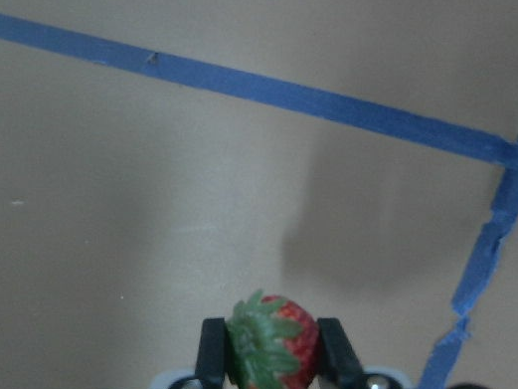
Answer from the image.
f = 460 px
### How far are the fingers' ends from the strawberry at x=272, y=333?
The distance from the fingertips to the strawberry at x=272, y=333 is 3.2 cm.

